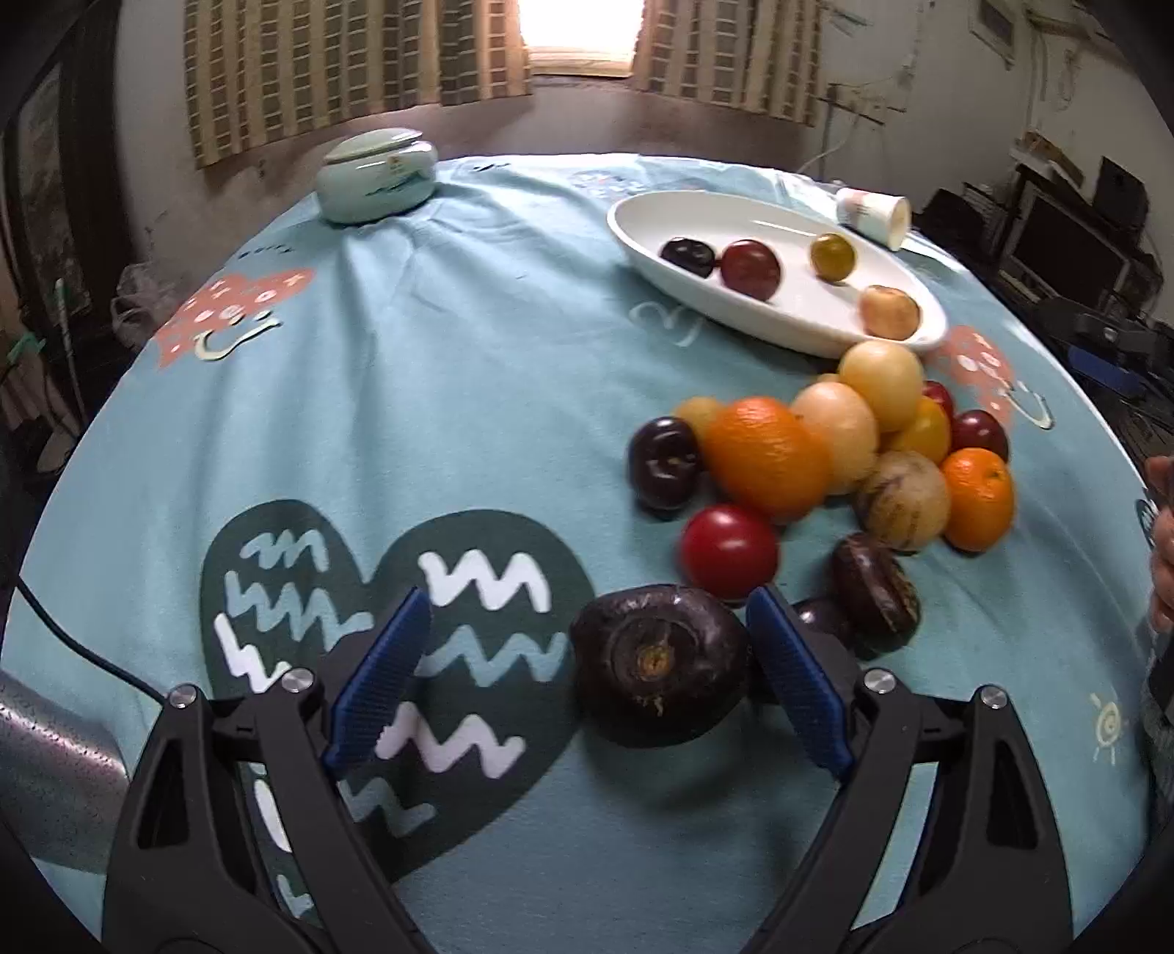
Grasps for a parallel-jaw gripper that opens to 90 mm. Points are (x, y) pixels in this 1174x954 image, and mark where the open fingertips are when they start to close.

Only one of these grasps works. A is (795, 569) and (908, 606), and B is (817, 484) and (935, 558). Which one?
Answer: A

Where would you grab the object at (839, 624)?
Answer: [[781, 566], [916, 656]]

